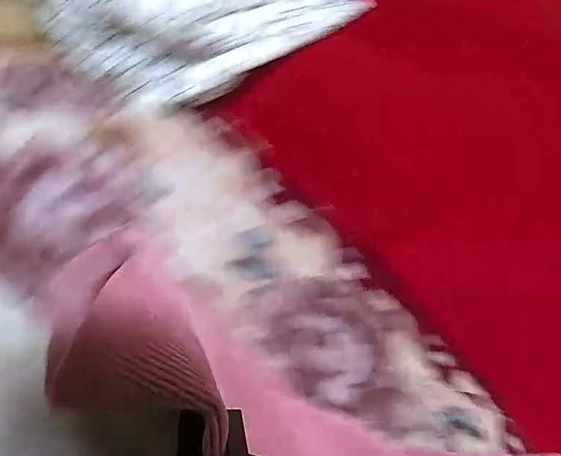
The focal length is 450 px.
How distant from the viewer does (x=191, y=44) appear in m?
0.33

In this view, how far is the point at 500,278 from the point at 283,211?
22.3 cm

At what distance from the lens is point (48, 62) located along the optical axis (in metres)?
0.31

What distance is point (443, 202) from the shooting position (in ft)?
1.35

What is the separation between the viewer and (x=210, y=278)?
23.3 cm

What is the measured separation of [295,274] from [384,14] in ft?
1.17

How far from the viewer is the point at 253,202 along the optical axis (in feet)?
1.05

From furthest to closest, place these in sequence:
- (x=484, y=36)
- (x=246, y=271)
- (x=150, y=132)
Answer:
(x=484, y=36) > (x=150, y=132) > (x=246, y=271)

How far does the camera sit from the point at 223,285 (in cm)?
23.6

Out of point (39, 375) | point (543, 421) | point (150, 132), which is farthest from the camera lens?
point (543, 421)

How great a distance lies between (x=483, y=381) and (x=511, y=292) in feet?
0.31

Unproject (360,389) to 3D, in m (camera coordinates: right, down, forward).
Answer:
(0.047, 0.088, 0.239)

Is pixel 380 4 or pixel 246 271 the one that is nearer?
pixel 246 271

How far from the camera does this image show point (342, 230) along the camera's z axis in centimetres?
38.4

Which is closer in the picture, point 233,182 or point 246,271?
point 246,271

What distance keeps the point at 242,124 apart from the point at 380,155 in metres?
0.14

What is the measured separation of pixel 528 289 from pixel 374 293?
0.603 feet

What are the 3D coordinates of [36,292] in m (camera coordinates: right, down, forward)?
(-0.097, 0.024, 0.160)

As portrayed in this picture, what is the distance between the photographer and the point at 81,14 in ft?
1.00

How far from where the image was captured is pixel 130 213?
0.23m

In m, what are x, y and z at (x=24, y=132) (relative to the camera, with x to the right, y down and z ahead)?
(-0.144, -0.061, 0.227)

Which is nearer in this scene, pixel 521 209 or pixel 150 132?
pixel 150 132

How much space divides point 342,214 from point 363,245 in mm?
37
